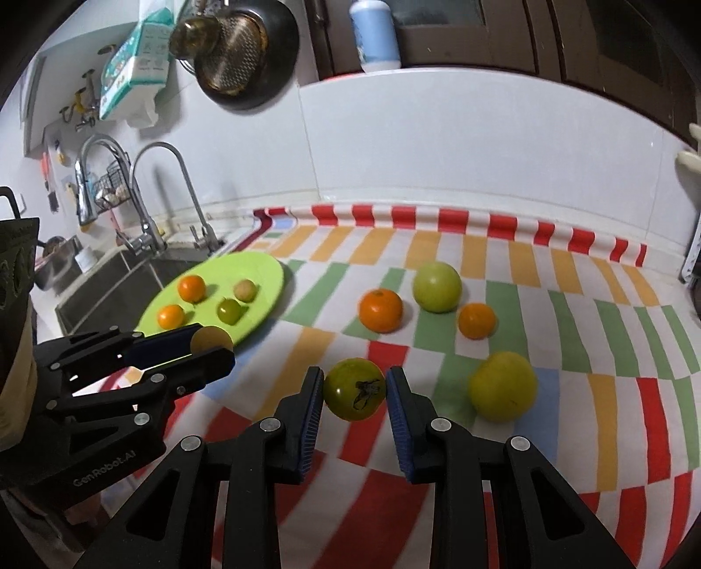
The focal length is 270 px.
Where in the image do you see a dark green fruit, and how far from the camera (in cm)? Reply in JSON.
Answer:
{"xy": [355, 390], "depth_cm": 11.1}

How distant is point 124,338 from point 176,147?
0.596m

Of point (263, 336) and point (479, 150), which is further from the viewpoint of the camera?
point (479, 150)

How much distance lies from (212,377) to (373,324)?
14.7 cm

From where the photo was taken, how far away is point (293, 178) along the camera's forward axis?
44.0cm

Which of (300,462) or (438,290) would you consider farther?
(438,290)

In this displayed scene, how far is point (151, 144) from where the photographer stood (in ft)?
0.965

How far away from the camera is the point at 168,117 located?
1.337 feet

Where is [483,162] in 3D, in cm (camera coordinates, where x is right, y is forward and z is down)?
(18.1, 31.0, -19.5)

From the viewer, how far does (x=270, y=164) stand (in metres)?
0.433

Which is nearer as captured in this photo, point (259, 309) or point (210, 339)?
point (210, 339)

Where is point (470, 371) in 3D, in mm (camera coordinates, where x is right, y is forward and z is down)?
(95, 201, 58)

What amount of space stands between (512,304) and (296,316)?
9.08 inches

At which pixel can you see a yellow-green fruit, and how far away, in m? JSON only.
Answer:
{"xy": [503, 386], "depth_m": 0.145}

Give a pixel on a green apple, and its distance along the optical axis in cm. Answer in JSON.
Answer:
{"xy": [437, 287], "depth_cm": 24.0}

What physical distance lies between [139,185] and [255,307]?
0.755 m

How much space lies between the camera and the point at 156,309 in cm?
31.1

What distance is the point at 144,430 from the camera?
6.7 cm

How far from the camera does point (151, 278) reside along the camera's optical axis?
1.609 feet

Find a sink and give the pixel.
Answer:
[110,285]

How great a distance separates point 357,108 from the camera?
0.321 m
